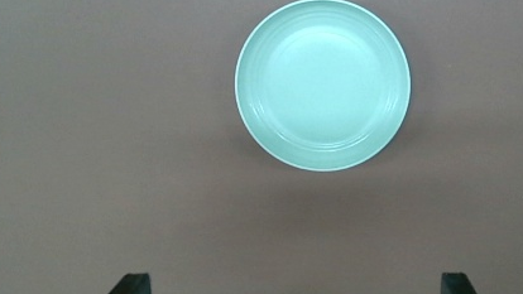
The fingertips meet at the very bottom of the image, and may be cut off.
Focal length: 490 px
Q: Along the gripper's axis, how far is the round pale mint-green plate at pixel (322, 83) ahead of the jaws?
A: approx. 41.5 cm
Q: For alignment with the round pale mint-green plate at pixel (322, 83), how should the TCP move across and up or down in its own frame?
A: right: 0.3 cm and up: 4.4 cm
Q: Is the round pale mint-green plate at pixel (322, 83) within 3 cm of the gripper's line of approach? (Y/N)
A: N
